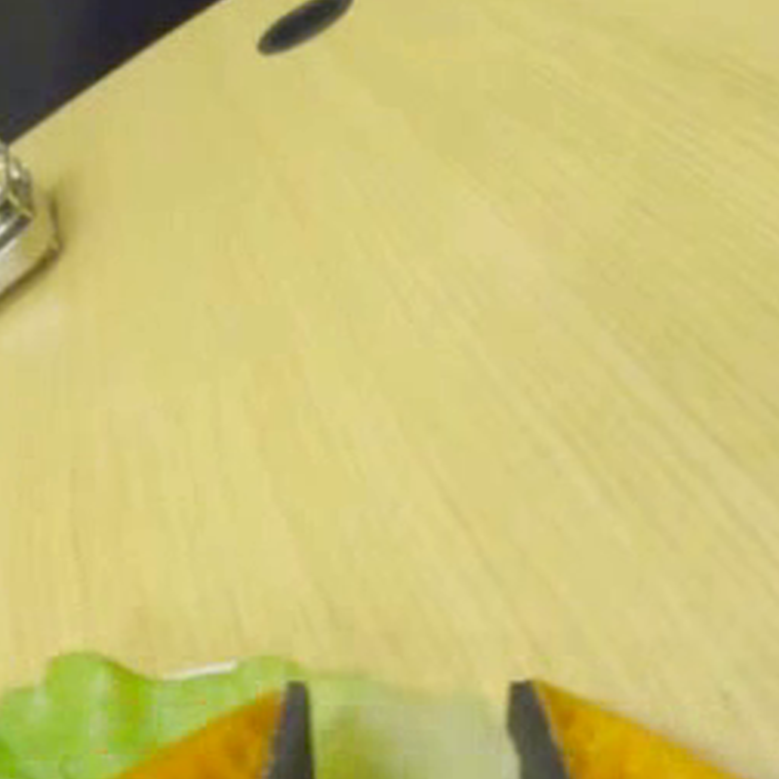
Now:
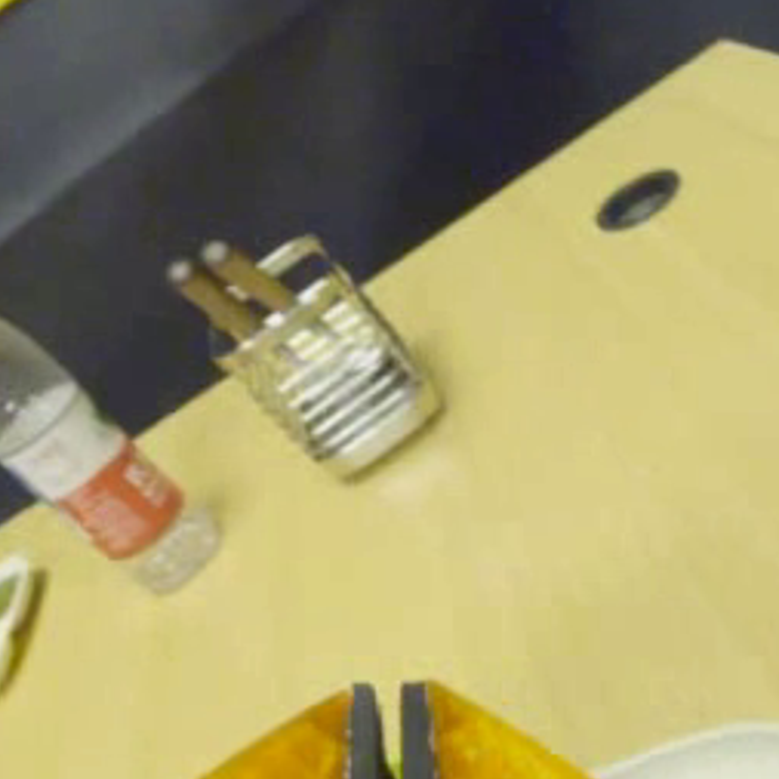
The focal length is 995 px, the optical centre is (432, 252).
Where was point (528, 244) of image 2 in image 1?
[182, 72]
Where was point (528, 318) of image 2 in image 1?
[165, 149]
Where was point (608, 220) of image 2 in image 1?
[270, 43]
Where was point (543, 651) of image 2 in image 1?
[91, 531]
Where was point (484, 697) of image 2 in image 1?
[27, 587]
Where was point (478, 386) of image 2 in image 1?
[103, 225]
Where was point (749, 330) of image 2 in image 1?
[382, 154]
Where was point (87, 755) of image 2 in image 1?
out of view
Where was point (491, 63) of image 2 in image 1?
out of view
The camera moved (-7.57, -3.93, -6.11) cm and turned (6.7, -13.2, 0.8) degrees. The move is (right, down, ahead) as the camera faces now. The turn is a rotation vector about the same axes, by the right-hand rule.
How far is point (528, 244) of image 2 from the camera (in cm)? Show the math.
In image 1: (182, 72)
Lens distortion: too large to triangulate
Depth by eye ≈ 65.3 cm
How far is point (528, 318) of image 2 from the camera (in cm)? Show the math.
In image 1: (165, 149)
Lens distortion: too large to triangulate
Depth by eye ≈ 56.2 cm
